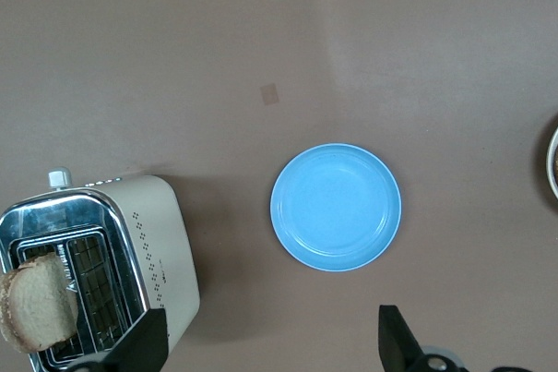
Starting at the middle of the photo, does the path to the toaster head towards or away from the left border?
Towards

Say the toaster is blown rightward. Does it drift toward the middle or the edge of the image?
The middle

